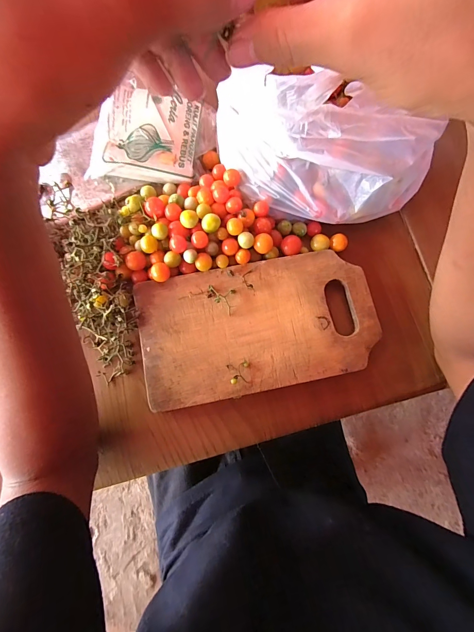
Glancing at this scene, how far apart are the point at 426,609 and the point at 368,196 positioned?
32.8 cm

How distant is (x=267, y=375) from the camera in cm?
30.9

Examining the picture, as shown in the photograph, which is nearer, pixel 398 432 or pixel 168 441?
pixel 168 441

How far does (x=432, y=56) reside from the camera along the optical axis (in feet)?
0.341

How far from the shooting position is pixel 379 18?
0.342ft

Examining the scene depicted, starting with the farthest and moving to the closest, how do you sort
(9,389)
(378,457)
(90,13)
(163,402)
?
(378,457) → (163,402) → (9,389) → (90,13)

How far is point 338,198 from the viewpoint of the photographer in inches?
12.64

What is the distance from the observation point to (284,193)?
12.99 inches

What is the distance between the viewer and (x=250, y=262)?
0.335 m

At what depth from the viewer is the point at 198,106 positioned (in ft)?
1.186

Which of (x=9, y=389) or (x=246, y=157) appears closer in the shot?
(x=9, y=389)

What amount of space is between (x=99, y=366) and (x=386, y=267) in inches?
13.16

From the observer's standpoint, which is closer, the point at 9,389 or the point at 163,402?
the point at 9,389

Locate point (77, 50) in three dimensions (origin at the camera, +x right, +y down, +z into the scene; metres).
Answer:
(-0.051, -0.085, 0.100)

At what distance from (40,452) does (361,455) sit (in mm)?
1045

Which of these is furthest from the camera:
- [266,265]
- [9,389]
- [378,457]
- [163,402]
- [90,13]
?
[378,457]

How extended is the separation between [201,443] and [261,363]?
0.331 feet

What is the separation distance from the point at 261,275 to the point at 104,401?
208 millimetres

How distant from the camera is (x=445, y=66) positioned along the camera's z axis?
10.4 cm

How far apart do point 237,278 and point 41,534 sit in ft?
0.833

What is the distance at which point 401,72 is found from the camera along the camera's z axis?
0.365 ft

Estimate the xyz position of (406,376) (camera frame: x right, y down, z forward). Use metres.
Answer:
(0.183, 0.066, 0.331)

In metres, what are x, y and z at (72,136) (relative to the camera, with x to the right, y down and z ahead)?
(-0.194, -0.214, 0.367)
